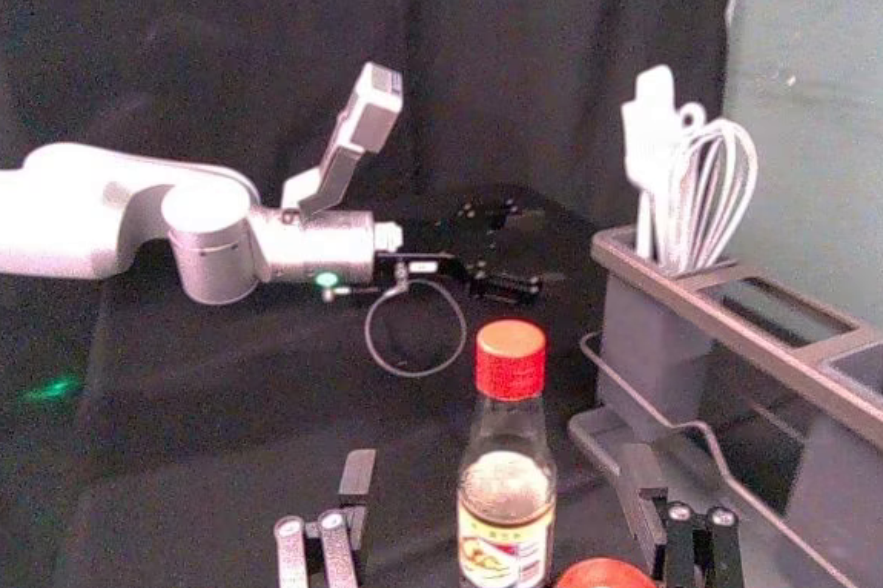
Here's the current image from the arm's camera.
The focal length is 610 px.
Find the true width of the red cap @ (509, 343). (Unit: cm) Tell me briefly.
Roughly 2.9 centimetres.

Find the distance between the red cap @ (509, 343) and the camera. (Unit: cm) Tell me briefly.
Somewhere near 25.6 centimetres.

